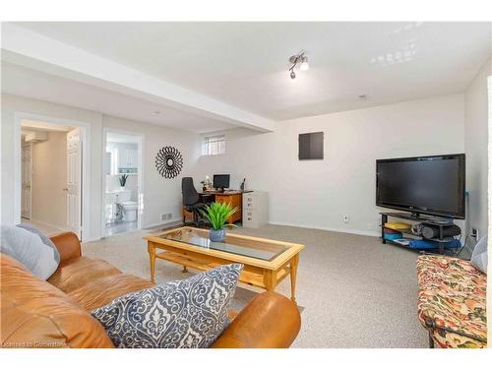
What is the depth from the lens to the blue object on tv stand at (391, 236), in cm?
370.7
